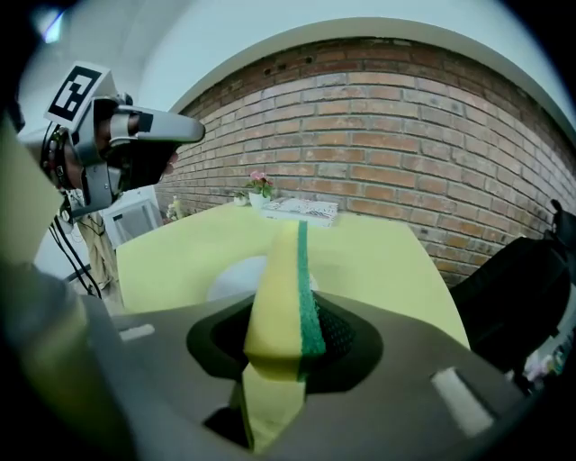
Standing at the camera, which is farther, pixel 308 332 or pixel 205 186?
pixel 205 186

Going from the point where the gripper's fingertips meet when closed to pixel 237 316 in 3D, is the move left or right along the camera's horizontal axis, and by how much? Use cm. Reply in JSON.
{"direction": "left", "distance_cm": 2.5}

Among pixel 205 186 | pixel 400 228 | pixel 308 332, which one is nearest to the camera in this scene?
pixel 308 332

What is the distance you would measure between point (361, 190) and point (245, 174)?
21.67 inches

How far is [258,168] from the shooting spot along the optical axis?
0.61 metres

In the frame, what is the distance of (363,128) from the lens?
0.37 m

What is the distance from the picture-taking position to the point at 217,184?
79.4 cm

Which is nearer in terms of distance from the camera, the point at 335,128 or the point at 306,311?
the point at 306,311

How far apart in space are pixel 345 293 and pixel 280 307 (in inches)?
5.54

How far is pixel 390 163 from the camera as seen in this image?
372mm

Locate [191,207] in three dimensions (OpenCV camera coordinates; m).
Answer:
(-0.893, -0.167, 1.081)

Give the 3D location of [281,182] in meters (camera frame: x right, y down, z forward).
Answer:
(-0.036, -0.194, 0.588)

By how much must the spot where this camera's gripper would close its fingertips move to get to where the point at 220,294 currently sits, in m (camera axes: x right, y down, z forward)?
(-0.090, 0.044, 0.060)

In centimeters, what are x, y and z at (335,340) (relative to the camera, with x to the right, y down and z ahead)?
(2.8, 7.1, 6.7)

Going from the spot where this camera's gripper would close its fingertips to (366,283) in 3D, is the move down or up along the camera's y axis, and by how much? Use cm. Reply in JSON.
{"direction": "down", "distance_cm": 4.0}

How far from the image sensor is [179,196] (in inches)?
45.10

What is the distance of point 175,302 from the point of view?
0.15 m

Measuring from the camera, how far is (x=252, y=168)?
2.072ft

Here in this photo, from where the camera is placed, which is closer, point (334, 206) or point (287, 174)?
point (334, 206)

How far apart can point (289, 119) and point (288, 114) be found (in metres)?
0.02

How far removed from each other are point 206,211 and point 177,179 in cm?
94.4

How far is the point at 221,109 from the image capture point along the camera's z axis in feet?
1.90

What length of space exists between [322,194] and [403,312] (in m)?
0.46

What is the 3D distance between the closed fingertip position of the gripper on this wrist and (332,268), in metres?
0.15

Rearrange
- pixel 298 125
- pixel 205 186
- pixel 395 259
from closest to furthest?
pixel 395 259 → pixel 298 125 → pixel 205 186

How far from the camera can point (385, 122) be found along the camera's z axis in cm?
32.6

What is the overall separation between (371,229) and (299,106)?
0.52 metres
